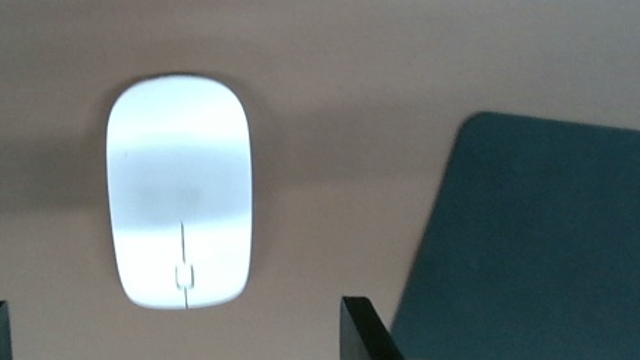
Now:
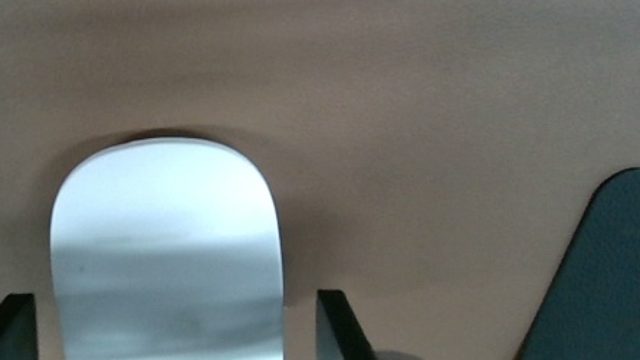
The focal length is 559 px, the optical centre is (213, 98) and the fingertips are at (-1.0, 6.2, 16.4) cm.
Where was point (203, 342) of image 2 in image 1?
[200, 209]
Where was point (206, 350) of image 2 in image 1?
[202, 215]
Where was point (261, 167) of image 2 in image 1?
[240, 98]
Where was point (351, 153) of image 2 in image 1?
[298, 91]
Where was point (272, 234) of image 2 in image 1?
[245, 143]
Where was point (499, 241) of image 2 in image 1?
[399, 159]
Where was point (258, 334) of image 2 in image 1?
[235, 208]
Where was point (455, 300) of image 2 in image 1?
[371, 202]
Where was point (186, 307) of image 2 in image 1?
[189, 187]
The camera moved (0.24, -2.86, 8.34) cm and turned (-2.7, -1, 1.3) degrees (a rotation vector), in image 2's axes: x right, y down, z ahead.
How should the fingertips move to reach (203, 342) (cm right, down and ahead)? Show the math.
In image 1: (200, 209)
Lens distortion: small
Corrected for the turn = (200, 209) rotated by (2.7, 1, -1.3) degrees = (212, 182)
Shift in y = 182 − 342 = -160 px
Pixels from centre = 182 − 98 = 84 px
Depth = (focal length × move down − pixels from centre × move ahead) / shift = (559 × (-2.86) − 84 × 8.34) / (-160) = (-1598.74 − 700.56) / (-160) = -2299.3 / (-160) = 14.4 cm
Right of the camera = (x − centre x) × depth / focal length = (203 − 213) × 14.4 / 559 = -0.3 cm
Down from the camera = (y − centre y) × depth / focal length = (342 − 98) × 14.4 / 559 = 6.3 cm
Offset = (right, down, depth) − fingertips = (-0.3, 6.3, 14.4) − (-1.0, 6.2, 16.4) = (0.7, 0.1, -2.0) cm
Would closing now pinch that exact spot? yes
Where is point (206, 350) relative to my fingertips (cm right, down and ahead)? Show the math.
In image 1: (202, 215)
Lens distortion: small
Corrected for the turn = (202, 215) rotated by (2.7, 1, -1.3) degrees = (214, 188)
Shift in y = 188 − 350 = -162 px
Pixels from centre = 188 − 98 = 90 px
Depth = (focal length × move down − pixels from centre × move ahead) / shift = (559 × (-2.86) − 90 × 8.34) / (-162) = (-1598.74 − 750.6) / (-162) = -2349.34 / (-162) = 14.5 cm
Right of the camera = (x − centre x) × depth / focal length = (206 − 213) × 14.5 / 559 = -0.2 cm
Down from the camera = (y − centre y) × depth / focal length = (350 − 98) × 14.5 / 559 = 6.5 cm
Offset = (right, down, depth) − fingertips = (-0.2, 6.5, 14.5) − (-1.0, 6.2, 16.4) = (0.8, 0.3, -1.9) cm
Would closing now pinch that exact spot? yes
